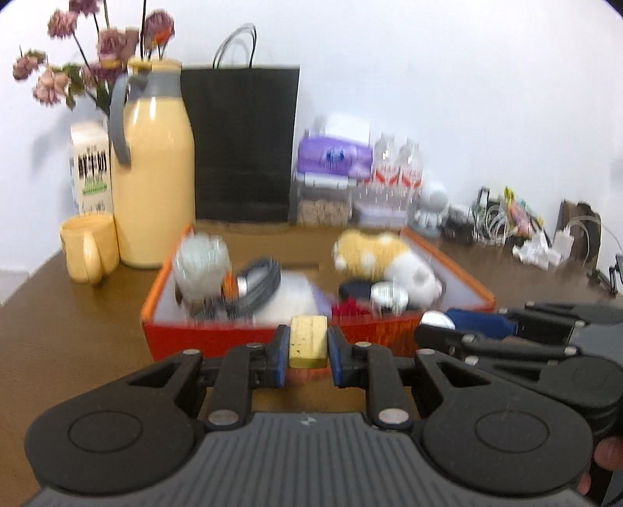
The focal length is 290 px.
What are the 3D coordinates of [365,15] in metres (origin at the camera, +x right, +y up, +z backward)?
(0.129, 0.565, -0.484)

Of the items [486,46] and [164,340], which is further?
[486,46]

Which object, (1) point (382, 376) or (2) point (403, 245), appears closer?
(1) point (382, 376)

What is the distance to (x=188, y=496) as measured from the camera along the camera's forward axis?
3.4cm

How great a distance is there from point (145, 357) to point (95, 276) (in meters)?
0.160

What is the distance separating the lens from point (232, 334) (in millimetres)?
195

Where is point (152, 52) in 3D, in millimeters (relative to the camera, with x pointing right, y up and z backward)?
(-268, 354, -346)

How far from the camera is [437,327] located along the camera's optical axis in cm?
17.4

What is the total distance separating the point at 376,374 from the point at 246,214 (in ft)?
1.617

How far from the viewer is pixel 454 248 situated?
61.7 cm

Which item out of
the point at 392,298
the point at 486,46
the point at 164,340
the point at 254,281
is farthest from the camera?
the point at 486,46

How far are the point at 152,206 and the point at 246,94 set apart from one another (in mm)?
259

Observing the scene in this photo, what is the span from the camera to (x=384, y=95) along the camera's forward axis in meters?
0.582

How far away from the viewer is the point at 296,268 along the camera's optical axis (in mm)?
435

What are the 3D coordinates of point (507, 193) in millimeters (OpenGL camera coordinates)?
(596, 203, -713)

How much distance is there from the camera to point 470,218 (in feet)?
2.227

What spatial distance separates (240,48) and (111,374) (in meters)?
0.626

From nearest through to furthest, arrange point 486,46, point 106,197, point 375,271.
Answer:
point 375,271, point 106,197, point 486,46

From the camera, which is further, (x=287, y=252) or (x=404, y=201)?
(x=404, y=201)

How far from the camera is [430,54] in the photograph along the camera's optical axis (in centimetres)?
54.4

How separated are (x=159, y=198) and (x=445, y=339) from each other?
1.271ft

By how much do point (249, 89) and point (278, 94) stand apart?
0.054 meters

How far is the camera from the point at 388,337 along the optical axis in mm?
229
